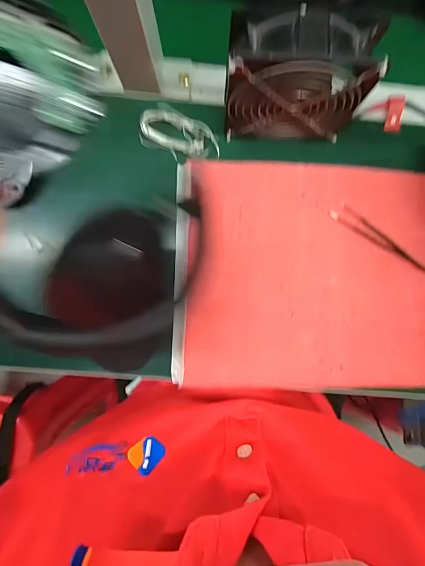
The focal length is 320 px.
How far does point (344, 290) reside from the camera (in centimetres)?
33.8

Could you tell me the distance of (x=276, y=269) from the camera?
337 mm

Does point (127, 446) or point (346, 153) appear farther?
point (346, 153)

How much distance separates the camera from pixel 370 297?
1.112 ft

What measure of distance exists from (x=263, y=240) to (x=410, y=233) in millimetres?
157

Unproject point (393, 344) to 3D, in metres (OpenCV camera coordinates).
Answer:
(0.191, 0.065, 0.338)

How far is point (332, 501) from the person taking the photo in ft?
0.744

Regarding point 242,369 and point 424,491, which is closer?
point 424,491

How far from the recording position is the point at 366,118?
1.127ft

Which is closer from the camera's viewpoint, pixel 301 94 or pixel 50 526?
pixel 50 526

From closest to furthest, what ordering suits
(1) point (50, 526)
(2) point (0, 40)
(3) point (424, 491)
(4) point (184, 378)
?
(2) point (0, 40), (1) point (50, 526), (3) point (424, 491), (4) point (184, 378)

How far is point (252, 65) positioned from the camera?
0.766ft

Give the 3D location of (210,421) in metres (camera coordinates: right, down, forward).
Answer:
(-0.001, 0.121, 0.290)

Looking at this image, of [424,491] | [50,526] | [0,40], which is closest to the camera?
[0,40]

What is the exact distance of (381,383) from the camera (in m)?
0.338

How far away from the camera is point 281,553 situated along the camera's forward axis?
7.04 inches

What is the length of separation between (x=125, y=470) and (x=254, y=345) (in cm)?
16.0

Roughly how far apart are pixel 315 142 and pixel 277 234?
0.122m

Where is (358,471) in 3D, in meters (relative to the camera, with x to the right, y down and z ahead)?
(0.114, 0.146, 0.256)

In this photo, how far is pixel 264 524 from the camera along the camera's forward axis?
0.190 metres

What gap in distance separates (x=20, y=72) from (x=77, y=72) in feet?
0.086

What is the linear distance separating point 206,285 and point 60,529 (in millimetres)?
214

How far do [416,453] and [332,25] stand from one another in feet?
2.433
